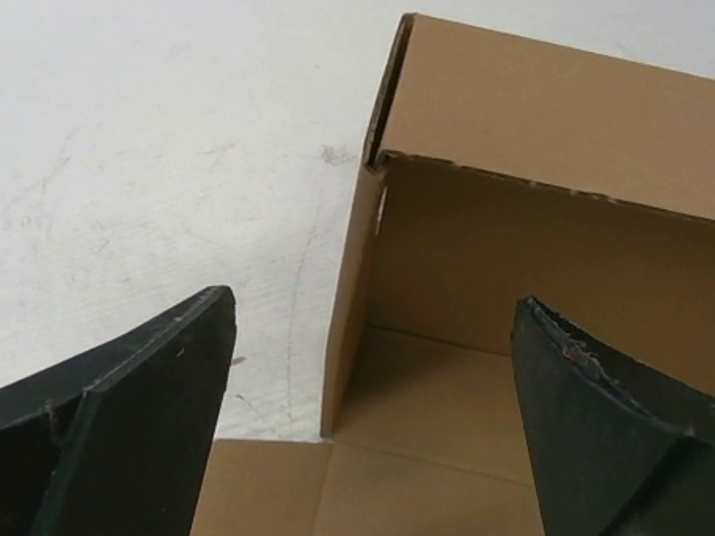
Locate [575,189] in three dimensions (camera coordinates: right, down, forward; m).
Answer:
(0.049, -0.017, 0.135)

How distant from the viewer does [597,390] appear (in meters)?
0.088

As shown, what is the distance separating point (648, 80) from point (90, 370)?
0.496 ft

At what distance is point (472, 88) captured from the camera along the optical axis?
0.151 meters

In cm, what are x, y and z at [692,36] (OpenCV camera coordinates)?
(23.2, -16.0, 40.6)

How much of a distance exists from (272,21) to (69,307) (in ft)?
0.693

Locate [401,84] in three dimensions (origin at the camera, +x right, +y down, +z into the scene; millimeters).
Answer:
(11, -45, 148)

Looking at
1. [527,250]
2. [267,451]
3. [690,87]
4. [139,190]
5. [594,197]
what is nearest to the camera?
[594,197]

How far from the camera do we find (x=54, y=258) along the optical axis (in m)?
0.321

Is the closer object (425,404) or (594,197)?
(594,197)

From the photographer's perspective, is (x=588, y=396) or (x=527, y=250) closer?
(x=588, y=396)

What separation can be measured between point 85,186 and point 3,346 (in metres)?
0.091

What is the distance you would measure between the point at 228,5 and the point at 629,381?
375 millimetres

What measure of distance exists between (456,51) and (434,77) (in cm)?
1.5

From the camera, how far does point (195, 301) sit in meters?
0.136

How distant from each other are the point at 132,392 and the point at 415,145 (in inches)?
3.02

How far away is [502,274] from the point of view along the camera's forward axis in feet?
0.785

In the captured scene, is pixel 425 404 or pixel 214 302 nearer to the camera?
pixel 214 302

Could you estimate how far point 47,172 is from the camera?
340 millimetres

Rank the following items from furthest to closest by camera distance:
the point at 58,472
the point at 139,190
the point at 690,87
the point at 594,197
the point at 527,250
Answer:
the point at 139,190
the point at 527,250
the point at 690,87
the point at 594,197
the point at 58,472

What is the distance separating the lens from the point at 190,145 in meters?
0.351

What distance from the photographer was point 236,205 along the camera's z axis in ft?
1.110

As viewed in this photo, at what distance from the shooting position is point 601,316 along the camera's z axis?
0.251 meters
